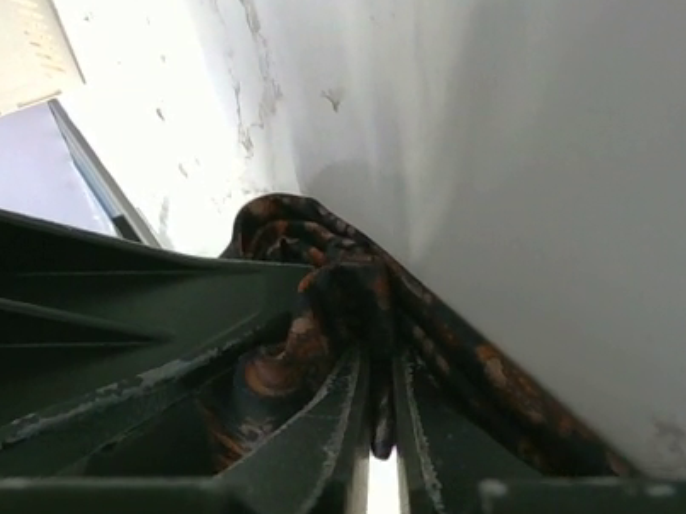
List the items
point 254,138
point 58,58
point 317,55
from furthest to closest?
point 58,58
point 254,138
point 317,55

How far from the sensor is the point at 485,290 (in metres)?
0.11

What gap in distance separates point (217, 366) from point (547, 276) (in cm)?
6.9

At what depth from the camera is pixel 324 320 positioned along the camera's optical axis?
0.14 metres

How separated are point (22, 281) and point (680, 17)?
0.438 feet

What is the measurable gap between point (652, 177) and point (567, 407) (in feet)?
0.16

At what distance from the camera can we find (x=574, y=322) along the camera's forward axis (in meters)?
0.10

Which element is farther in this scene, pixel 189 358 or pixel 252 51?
pixel 252 51

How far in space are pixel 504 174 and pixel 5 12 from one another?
0.38 meters

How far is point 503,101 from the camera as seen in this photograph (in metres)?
0.09

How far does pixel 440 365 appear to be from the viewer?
0.13 m

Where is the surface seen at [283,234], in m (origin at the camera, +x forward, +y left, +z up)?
(0.166, 0.014, 0.006)

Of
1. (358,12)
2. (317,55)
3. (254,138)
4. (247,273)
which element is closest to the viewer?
(358,12)

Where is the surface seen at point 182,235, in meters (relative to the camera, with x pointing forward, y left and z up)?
(0.364, 0.085, 0.011)

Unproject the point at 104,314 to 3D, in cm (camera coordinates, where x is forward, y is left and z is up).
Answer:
(13.9, 4.8, -1.2)

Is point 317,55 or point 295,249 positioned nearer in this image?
point 317,55

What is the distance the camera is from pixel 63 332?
0.13 m

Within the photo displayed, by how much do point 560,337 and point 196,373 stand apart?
7.0 cm

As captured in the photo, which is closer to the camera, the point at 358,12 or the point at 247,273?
the point at 358,12

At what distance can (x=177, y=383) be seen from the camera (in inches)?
5.07

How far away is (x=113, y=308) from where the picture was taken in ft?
0.46

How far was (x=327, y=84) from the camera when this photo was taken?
0.13 m

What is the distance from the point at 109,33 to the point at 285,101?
17.0cm
